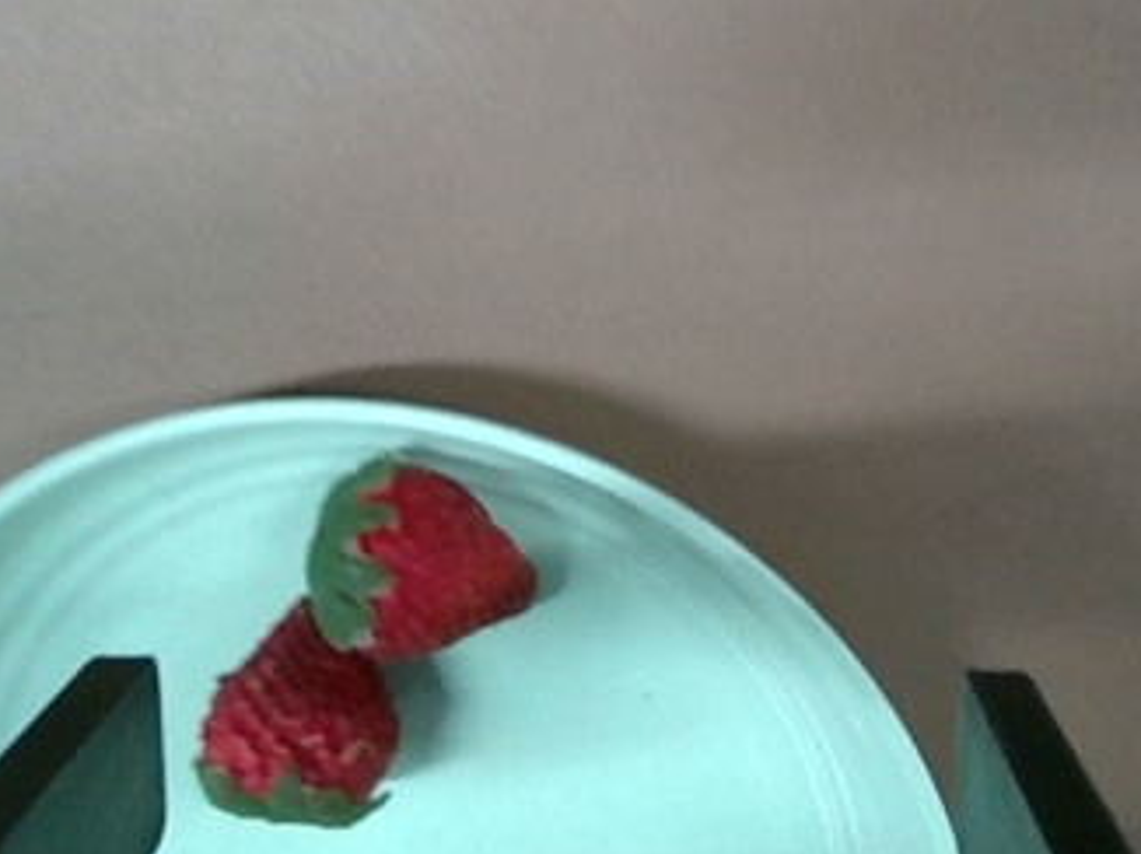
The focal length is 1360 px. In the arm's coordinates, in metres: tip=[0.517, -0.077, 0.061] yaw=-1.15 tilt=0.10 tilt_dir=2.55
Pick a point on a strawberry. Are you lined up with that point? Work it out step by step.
Strawberry: at (414, 568)
Spot straight below the gripper: (617, 559)
Gap right in the image ≈ -0.028 m
Gap up in the image ≈ 0.005 m
Image right, in the arm's axes = (cos(yaw), sin(yaw)) = (cos(-1.15), sin(-1.15)) = (0.408, -0.913)
Image up, in the arm's axes = (-sin(yaw), cos(yaw)) = (0.913, 0.408)
Move = gap right × image right + gap up × image up = -0.028 × (0.408, -0.913) + 0.005 × (0.913, 0.408) = (-0.007, 0.028) m
New position = tip + move = (0.517, -0.077) + (-0.007, 0.028) = (0.510, -0.049) m
Distance to move = √((-0.007)² + 0.028²) = 0.029 m
Lined up (within 0.02 m)? 0.029 ≥ 0.02, so no
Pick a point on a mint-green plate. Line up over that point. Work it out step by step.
Mint-green plate: at (656, 838)
Spot straight below the gripper: (617, 559)
Gap right in the image ≈ 0.006 m
Gap up in the image ≈ -0.053 m
Image right, in the arm's axes = (cos(yaw), sin(yaw)) = (cos(-1.15), sin(-1.15)) = (0.408, -0.913)
Image up, in the arm's axes = (-sin(yaw), cos(yaw)) = (0.913, 0.408)
Move = gap right × image right + gap up × image up = 0.006 × (0.408, -0.913) + (-0.053) × (0.913, 0.408) = (-0.046, -0.027) m
New position = tip + move = (0.517, -0.077) + (-0.046, -0.027) = (0.471, -0.104) m
Distance to move = √((-0.046)² + (-0.027)²) = 0.053 m
Lined up to begin with (within 0.02 m)? 0.053 ≥ 0.02, so no
